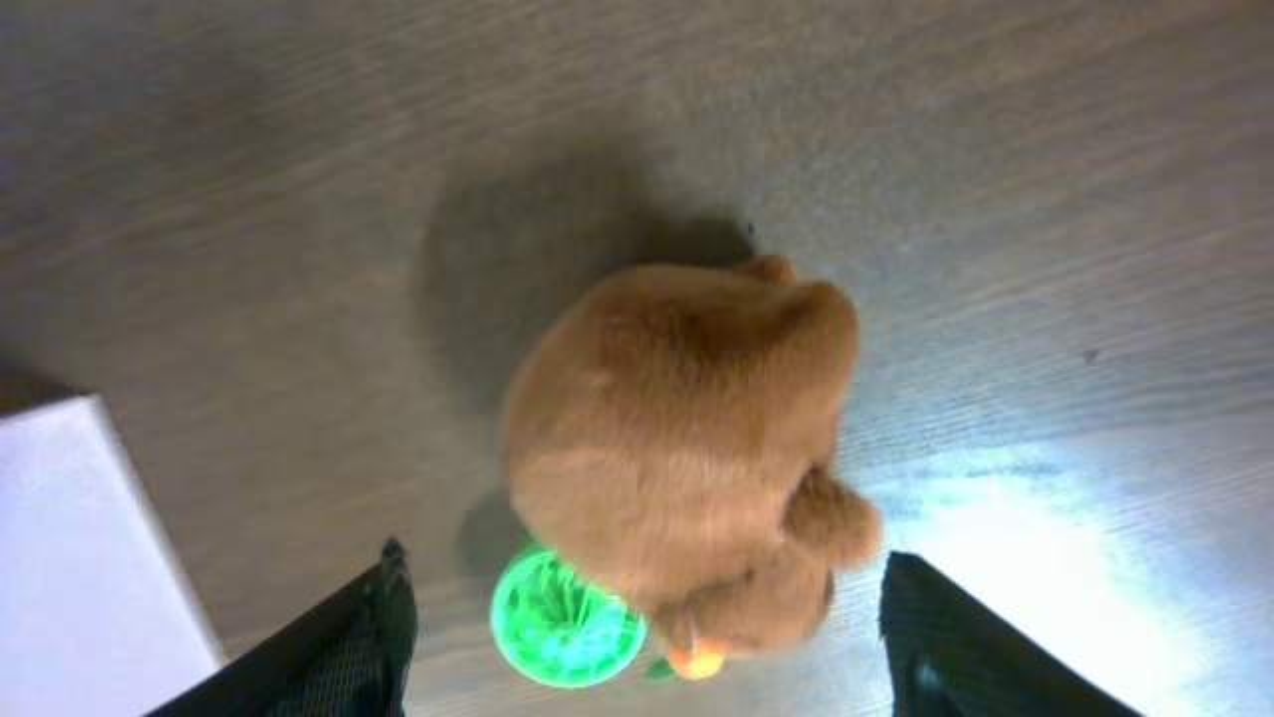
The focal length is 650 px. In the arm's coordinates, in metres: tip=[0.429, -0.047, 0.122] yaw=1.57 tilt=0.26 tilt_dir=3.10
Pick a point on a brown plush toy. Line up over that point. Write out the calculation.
Brown plush toy: at (679, 389)
Going straight down, the gripper lands at: (628, 464)
Offset right in the image ≈ 0.011 m
Offset up in the image ≈ 0.018 m
Image right, in the arm's axes = (cos(yaw), sin(yaw)) = (cos(1.57), sin(1.57)) = (0.001, 1.000)
Image up, in the arm's axes = (-sin(yaw), cos(yaw)) = (-1.000, 0.001)
Move = offset right × image right + offset up × image up = 0.011 × (0.001, 1.000) + 0.018 × (-1.000, 0.001) = (-0.018, 0.011) m
Target = tip + move = (0.429, -0.047) + (-0.018, 0.011) = (0.411, -0.036) m
Distance to move = √((-0.018)² + 0.011²) = 0.021 m
Lined up before moving (within 0.02 m)? 0.021 ≥ 0.02, so no
